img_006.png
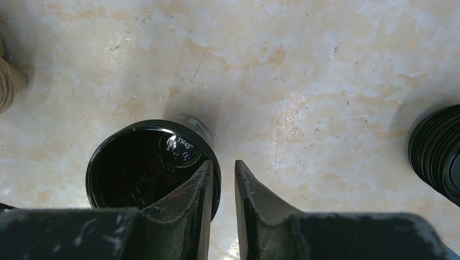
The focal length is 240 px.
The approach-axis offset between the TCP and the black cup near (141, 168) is 2.4 cm.
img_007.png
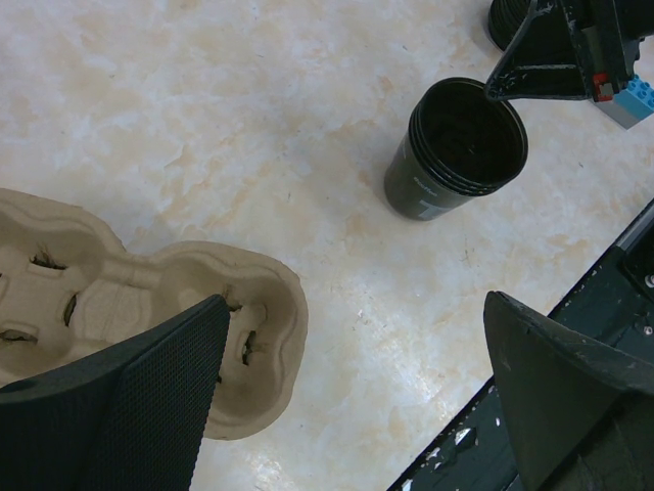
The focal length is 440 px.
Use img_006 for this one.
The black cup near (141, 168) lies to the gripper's left.
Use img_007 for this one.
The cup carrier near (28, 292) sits 23.1 cm from the gripper's fingertips.
